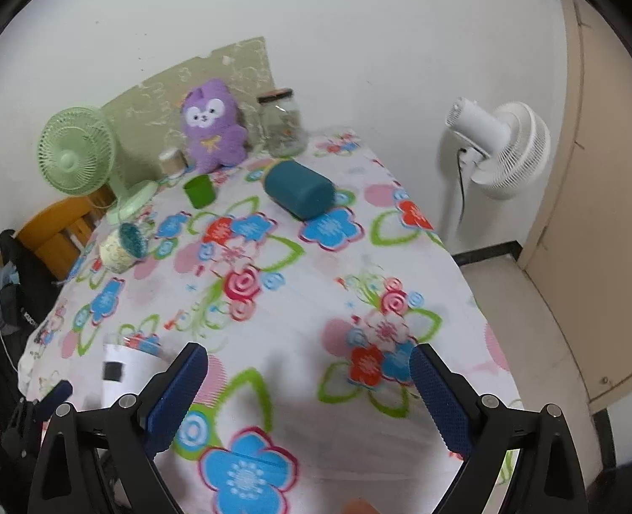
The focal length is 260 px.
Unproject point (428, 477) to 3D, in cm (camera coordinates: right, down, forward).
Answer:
(8.6, 16.0, 12.6)

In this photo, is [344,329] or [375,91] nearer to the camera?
[344,329]

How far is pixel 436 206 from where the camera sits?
2.804 ft

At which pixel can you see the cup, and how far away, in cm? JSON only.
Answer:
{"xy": [125, 371], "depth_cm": 16.2}

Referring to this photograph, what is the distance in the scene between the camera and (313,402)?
0.612 feet

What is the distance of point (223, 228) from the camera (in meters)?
0.375

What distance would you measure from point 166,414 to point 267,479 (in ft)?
0.471

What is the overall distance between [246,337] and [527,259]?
1383mm

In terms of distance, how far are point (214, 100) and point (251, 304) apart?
48.2 cm

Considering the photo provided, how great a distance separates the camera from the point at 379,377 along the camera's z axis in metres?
0.193

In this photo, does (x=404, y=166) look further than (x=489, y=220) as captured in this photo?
No

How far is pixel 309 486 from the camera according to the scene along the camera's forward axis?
137 millimetres

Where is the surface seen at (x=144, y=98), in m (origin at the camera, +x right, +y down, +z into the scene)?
(-0.430, -0.414, 0.461)

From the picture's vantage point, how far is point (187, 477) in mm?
141

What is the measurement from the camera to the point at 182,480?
0.139 metres

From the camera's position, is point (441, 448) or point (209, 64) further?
point (209, 64)

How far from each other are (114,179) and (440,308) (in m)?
0.718

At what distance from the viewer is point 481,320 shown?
20.8 cm
